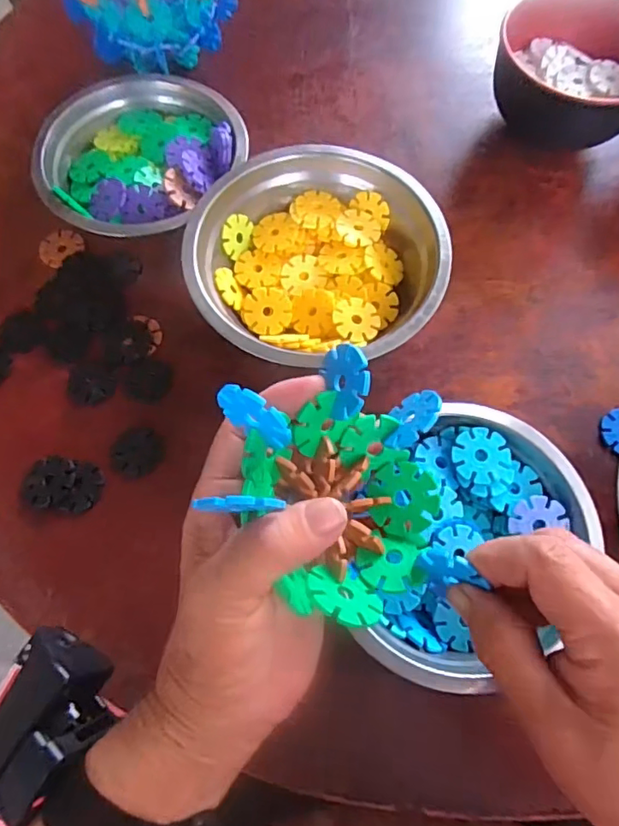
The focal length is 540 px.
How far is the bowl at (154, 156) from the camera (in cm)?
39.3
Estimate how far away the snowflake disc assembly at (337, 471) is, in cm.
21.6
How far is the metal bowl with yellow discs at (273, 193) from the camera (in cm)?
35.6
